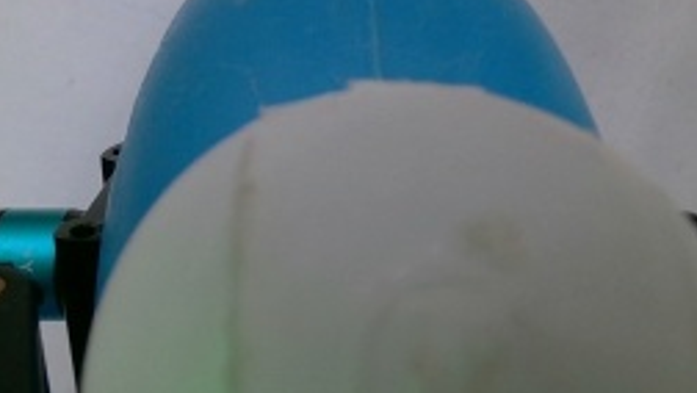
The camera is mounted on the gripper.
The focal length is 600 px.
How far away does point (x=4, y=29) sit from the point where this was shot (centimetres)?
26.0 centimetres.
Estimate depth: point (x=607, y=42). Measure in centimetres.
27.6 centimetres.
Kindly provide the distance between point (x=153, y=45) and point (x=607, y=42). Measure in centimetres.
20.2 centimetres.
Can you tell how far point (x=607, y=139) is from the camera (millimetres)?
270 millimetres.
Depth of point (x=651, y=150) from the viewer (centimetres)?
27.1 centimetres.
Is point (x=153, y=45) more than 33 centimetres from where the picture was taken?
No.
